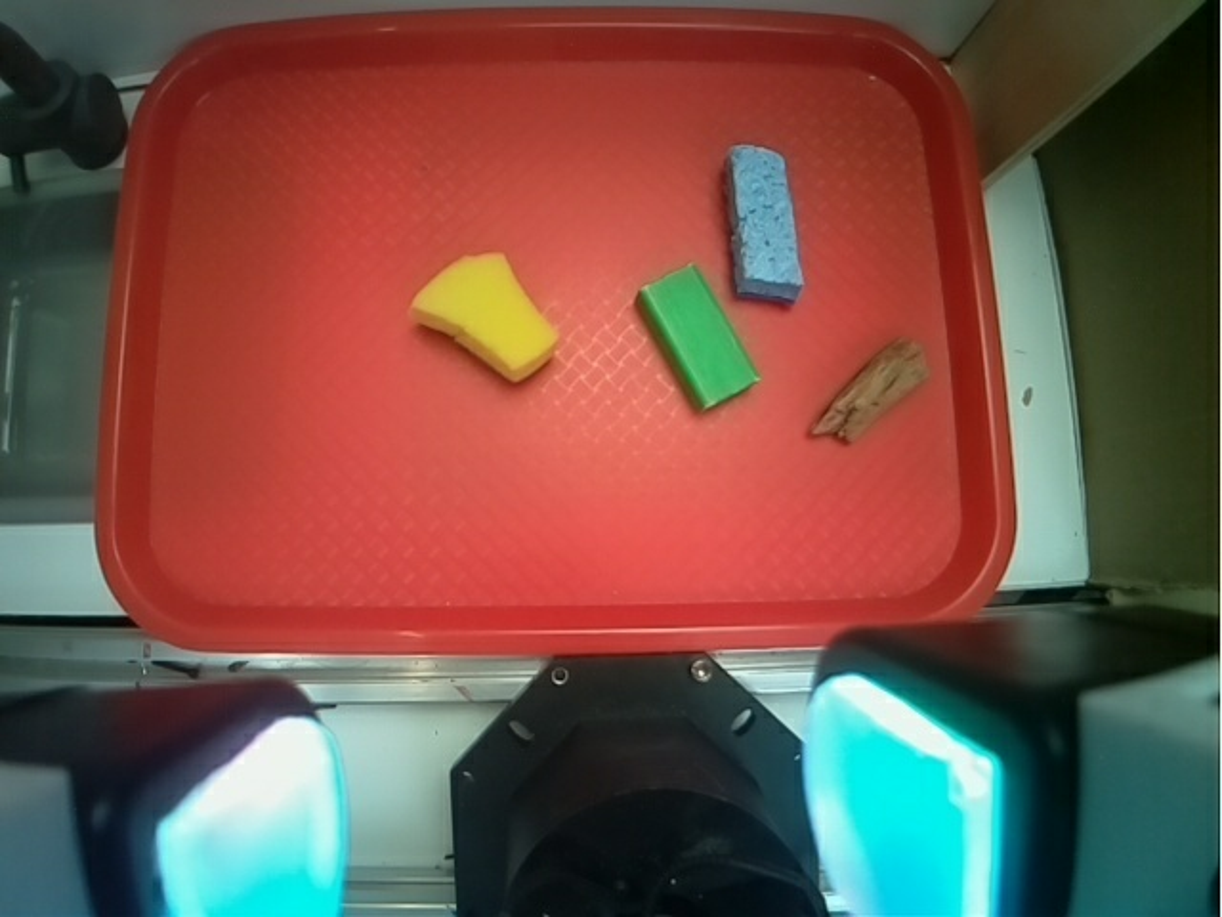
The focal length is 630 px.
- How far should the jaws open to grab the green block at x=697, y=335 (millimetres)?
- 33 mm.
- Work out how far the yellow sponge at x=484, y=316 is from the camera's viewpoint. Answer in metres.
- 0.270 m.
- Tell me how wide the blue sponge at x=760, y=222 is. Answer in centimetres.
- 3.0 cm.
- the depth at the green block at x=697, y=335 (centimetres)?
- 28.2 cm.
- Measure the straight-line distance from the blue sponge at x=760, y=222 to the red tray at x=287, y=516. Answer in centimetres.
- 25.4 cm.
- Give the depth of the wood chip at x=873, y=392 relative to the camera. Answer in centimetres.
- 28.2 cm.
